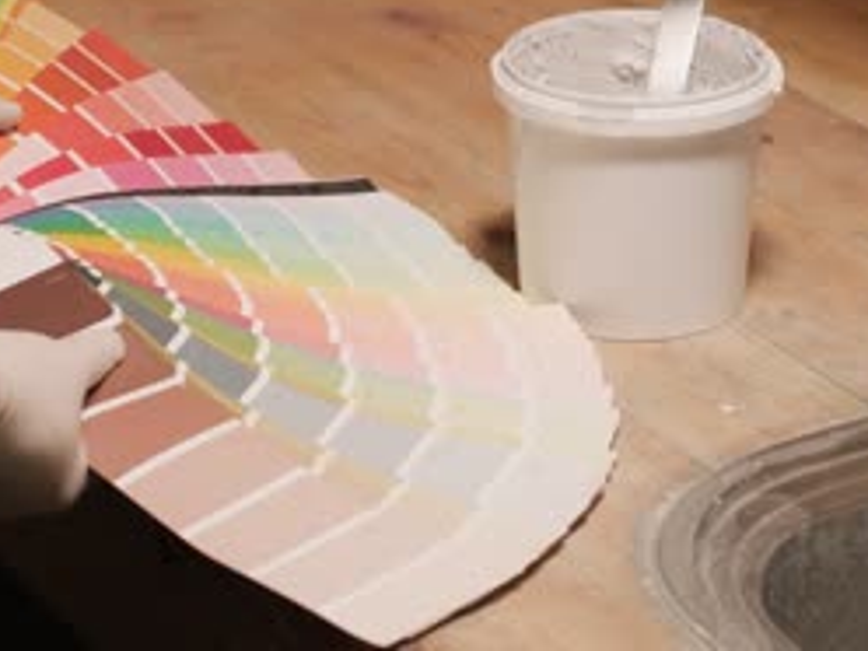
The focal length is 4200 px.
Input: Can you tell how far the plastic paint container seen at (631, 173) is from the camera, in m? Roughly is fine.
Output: 1.91
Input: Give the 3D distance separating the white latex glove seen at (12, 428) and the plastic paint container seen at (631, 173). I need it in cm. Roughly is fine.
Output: 33
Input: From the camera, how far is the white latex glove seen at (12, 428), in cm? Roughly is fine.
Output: 173
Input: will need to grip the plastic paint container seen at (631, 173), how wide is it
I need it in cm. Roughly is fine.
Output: 11
